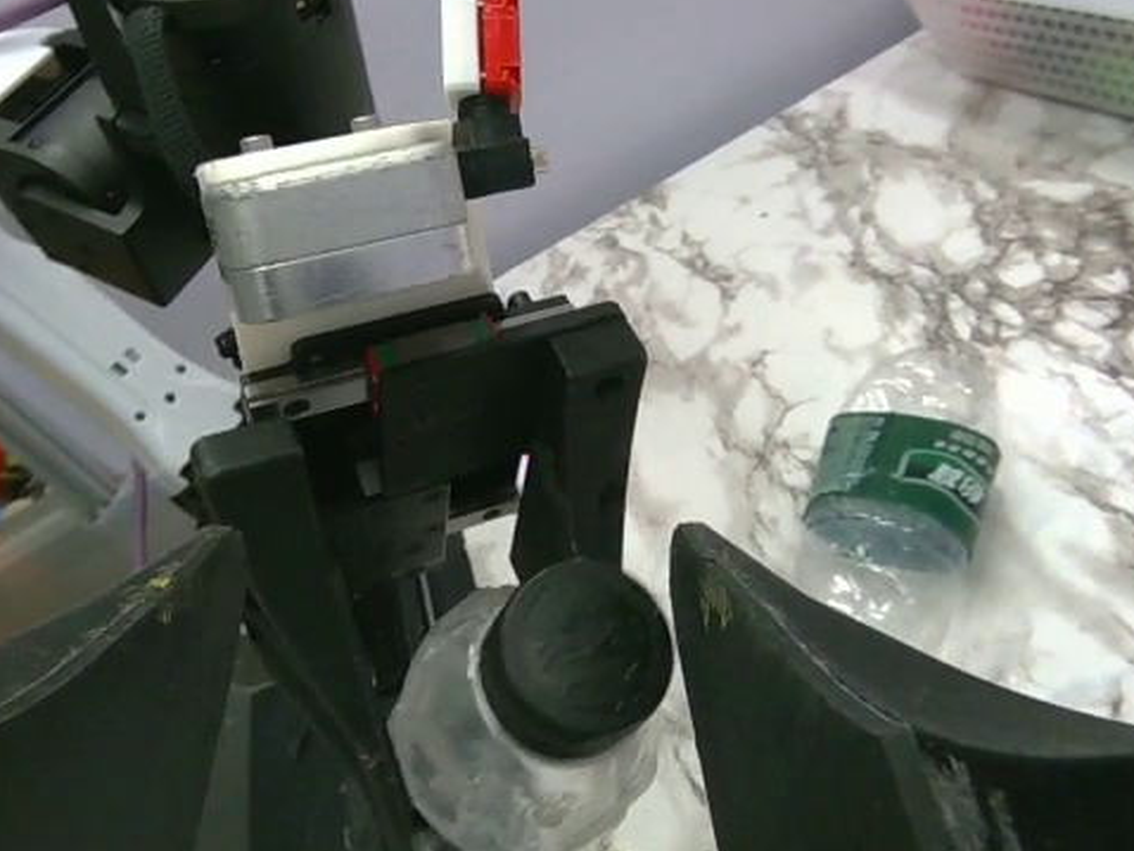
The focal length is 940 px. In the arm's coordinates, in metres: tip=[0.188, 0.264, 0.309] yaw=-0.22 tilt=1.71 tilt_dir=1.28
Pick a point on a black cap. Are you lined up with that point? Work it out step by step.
Black cap: at (577, 660)
Where the gripper would land if lowered vertically: below the image
Gap right in the image ≈ 0.011 m
Gap up in the image ≈ -0.011 m (measured in the arm's xy plane; from this camera angle, the point appears above the landing spot)
Image right, in the arm's axes = (cos(yaw), sin(yaw)) = (cos(-0.22), sin(-0.22)) = (0.976, -0.218)
Image up, in the arm's axes = (-sin(yaw), cos(yaw)) = (0.218, 0.976)
Move = gap right * image right + gap up * image up = 0.011 * (0.976, -0.218) + (-0.011) * (0.218, 0.976) = (0.008, -0.013) m
Target = tip + move = (0.188, 0.264) + (0.008, -0.013) = (0.196, 0.251) m
Distance to move = sqrt(0.008^2 + (-0.013)^2) = 0.015 m
Lined up (within 0.02 m)? 0.015 < 0.02, so yes
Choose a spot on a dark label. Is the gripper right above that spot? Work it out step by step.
Dark label: at (931, 465)
Where the gripper would land if lowered vertically: below the image
Gap right in the image ≈ 0.103 m
Gap up in the image ≈ 0.193 m
Image right, in the arm's axes = (cos(yaw), sin(yaw)) = (cos(-0.22), sin(-0.22)) = (0.976, -0.218)
Image up, in the arm's axes = (-sin(yaw), cos(yaw)) = (0.218, 0.976)
Move = gap right * image right + gap up * image up = 0.103 * (0.976, -0.218) + 0.193 * (0.218, 0.976) = (0.143, 0.166) m
Target = tip + move = (0.188, 0.264) + (0.143, 0.166) = (0.331, 0.430) m
Distance to move = sqrt(0.143^2 + 0.166^2) = 0.219 m
Lined up (within 0.02 m)? 0.219 >= 0.02, so no
